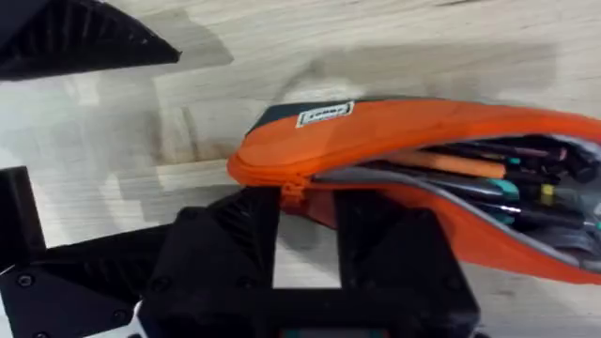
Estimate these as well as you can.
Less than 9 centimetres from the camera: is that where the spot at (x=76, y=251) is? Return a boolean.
False
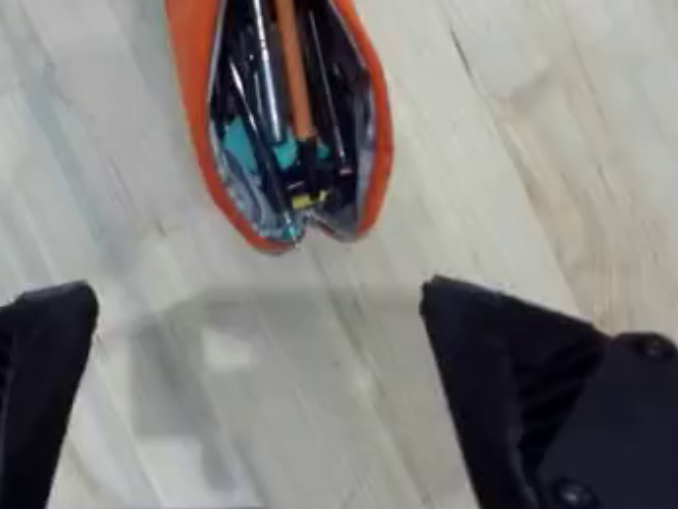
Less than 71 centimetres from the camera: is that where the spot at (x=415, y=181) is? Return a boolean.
True
